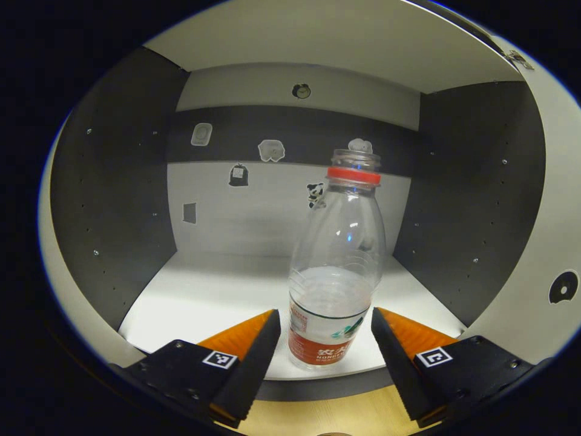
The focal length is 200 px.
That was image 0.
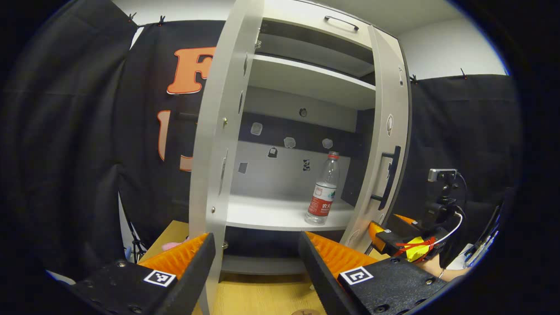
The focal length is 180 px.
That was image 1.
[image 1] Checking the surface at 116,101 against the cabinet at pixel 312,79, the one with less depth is the cabinet at pixel 312,79.
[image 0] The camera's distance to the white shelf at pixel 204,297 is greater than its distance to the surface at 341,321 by 154 mm.
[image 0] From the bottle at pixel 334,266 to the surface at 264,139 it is 286 mm.
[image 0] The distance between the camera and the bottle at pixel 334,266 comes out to 99 mm.
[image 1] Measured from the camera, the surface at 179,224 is 772 mm away.
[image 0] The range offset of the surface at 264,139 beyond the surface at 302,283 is 200 mm.
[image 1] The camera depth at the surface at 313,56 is 567 mm.
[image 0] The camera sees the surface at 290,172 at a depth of 329 mm.
